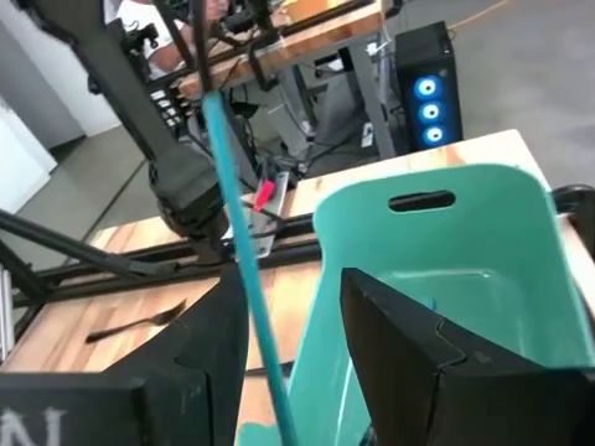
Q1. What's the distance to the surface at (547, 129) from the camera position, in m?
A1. Its depth is about 1.923 m.

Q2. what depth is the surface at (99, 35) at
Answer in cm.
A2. About 39.2 cm.

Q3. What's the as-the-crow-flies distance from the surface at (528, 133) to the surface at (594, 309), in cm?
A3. About 188.0 cm, straight-line.

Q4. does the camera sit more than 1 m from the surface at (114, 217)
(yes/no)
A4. Yes

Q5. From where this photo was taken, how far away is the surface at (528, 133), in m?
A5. Close to 1.955 m.

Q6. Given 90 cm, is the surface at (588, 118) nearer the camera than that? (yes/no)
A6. No

